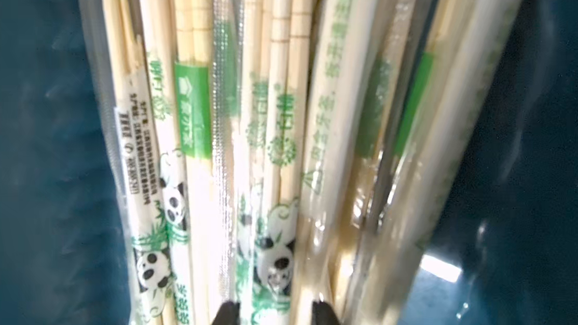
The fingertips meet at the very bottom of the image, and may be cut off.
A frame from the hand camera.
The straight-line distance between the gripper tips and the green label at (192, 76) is 0.066 m.
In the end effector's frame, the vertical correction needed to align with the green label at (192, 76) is 0.053 m up.
